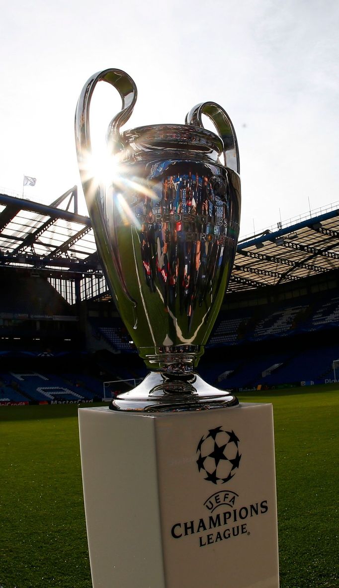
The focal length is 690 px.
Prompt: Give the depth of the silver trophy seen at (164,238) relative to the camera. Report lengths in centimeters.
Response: 137.1

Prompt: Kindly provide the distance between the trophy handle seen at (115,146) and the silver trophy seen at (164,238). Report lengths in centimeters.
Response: 26.7

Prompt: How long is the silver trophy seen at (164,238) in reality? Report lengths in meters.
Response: 0.707

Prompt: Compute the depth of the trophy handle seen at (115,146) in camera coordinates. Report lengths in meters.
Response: 1.496

